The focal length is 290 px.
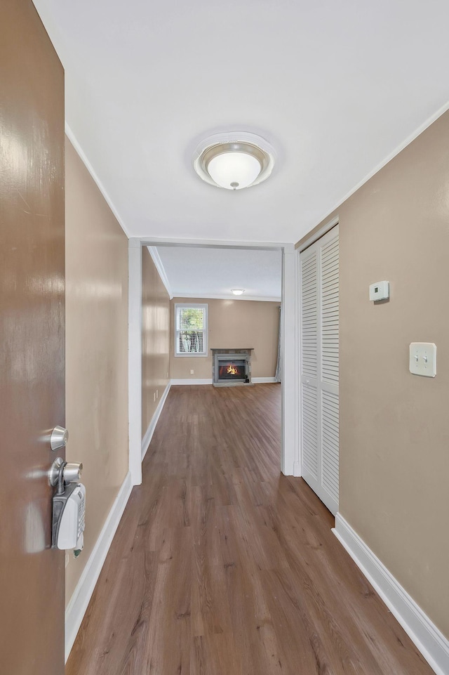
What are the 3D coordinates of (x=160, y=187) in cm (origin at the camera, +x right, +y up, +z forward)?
(-38, 88, 173)

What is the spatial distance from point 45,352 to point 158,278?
425cm

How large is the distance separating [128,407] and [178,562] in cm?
121

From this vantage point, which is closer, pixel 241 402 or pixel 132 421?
pixel 132 421

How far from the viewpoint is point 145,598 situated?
1459mm

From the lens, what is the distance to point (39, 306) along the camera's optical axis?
0.65 meters

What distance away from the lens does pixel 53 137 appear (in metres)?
0.74

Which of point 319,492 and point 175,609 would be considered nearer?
point 175,609

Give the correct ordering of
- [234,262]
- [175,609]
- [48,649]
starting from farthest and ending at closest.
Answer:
[234,262]
[175,609]
[48,649]

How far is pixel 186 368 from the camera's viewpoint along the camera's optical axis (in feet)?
26.3

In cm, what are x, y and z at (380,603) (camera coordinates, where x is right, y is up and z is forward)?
(76, -129, 143)

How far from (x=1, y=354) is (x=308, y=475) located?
8.66ft

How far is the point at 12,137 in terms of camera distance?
0.55m

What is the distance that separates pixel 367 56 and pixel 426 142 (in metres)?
0.49

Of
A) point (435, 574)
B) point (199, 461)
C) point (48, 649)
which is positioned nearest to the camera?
point (48, 649)

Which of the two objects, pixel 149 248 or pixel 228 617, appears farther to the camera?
pixel 149 248

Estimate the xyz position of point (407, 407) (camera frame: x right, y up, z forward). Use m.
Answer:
(0.84, -0.32, 1.34)

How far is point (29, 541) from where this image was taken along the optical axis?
24.0 inches

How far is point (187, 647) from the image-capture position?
1.23 metres

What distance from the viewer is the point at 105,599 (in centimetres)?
145

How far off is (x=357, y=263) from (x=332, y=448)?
128cm

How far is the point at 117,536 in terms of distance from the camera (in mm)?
1909

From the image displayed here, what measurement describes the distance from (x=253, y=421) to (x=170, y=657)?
11.4 ft
